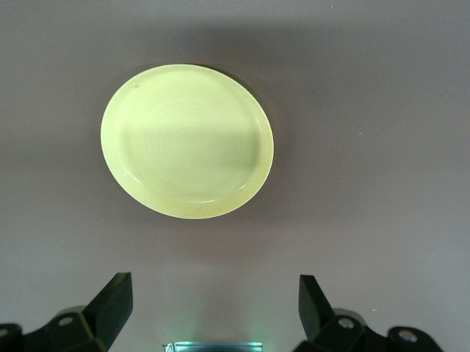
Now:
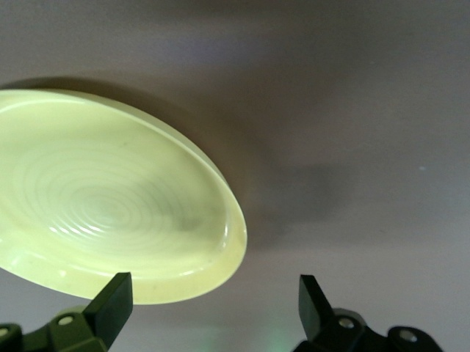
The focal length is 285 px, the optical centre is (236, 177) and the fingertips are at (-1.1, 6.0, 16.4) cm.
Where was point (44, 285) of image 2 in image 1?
[132, 196]
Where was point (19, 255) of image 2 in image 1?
[123, 173]
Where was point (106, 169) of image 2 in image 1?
[201, 118]
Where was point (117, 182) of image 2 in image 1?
[204, 128]
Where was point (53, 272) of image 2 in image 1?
[137, 190]
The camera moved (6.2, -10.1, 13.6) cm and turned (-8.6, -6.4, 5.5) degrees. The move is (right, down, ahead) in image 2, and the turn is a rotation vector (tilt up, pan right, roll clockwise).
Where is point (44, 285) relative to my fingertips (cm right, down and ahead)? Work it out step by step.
In image 1: (132, 196)
Lens distortion: small
Corrected for the turn = (132, 196) rotated by (8.6, 6.4, -5.5) degrees = (167, 161)
Parallax in y = 161 - 285 = -124 px
Pixels from centre = 161 - 177 = -16 px
Depth = (focal length * move down - pixels from centre * move ahead) / parallax = (285 * (-10.1) - (-16) * 13.6) / (-124) = (-2878.5 - (-217.6)) / (-124) = -2660.9 / (-124) = 21.5 cm
Right of the camera ~ -14.7 cm
Down from the camera ~ 8.3 cm
Offset = (right, down, depth) - fingertips = (-14.7, 8.3, 21.5) - (-1.1, 6.0, 16.4) = (-13.6, 2.3, 5.1) cm
If I closed now, would that point be between the fingertips? no
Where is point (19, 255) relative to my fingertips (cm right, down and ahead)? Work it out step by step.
In image 1: (123, 173)
Lens distortion: small
Corrected for the turn = (123, 173) rotated by (8.6, 6.4, -5.5) degrees = (156, 140)
Parallax in x = 156 - 19 = 137 px
Pixels from centre = 156 - 236 = -80 px
Depth = (focal length * move right - pixels from centre * move ahead) / parallax = (285 * 6.2 - (-80) * 13.6) / 137 = (1767 - (-1088)) / 137 = 2855 / 137 = 20.8 cm
Right of the camera ~ -16.0 cm
Down from the camera ~ 5.8 cm
Offset = (right, down, depth) - fingertips = (-16.0, 5.8, 20.8) - (-1.1, 6.0, 16.4) = (-14.9, -0.2, 4.4) cm
If I closed now, would that point be between the fingertips? no
